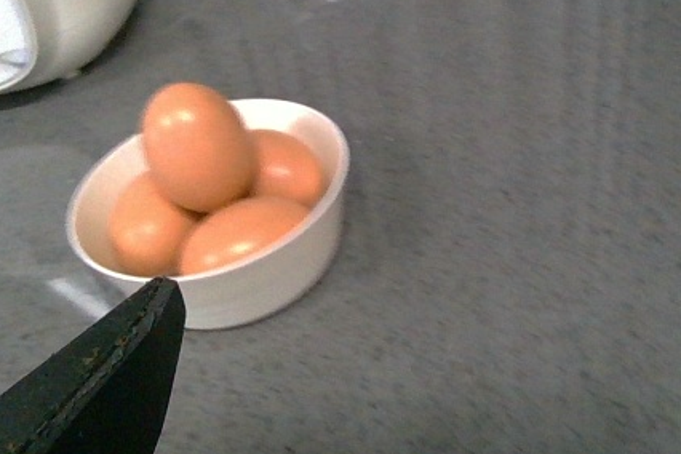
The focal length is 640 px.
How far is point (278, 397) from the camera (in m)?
0.229
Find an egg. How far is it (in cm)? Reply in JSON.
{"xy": [199, 146], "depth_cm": 24.1}
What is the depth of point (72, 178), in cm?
36.1
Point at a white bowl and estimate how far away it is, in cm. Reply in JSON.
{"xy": [240, 293], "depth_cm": 23.1}
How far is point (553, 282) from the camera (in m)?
0.254
